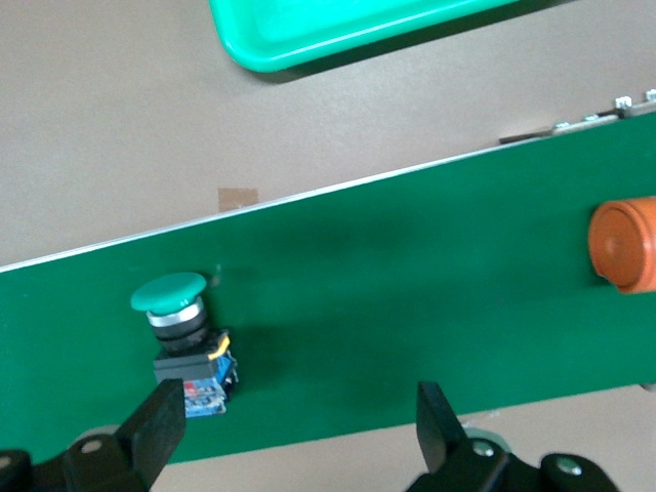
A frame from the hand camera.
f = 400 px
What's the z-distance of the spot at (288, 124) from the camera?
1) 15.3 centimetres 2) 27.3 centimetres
2)

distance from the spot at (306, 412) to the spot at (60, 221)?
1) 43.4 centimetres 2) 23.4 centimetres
2)

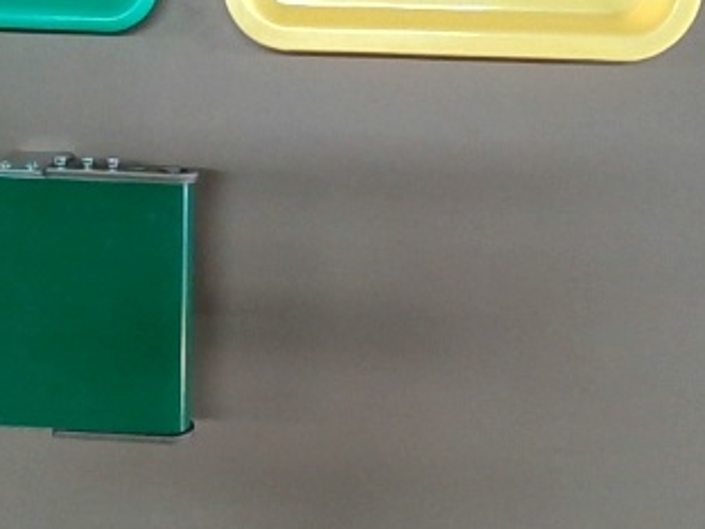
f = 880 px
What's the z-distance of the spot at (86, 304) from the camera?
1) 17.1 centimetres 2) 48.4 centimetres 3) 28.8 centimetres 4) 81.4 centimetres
2)

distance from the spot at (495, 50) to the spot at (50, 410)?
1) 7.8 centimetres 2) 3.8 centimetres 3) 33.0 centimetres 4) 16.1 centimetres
3)

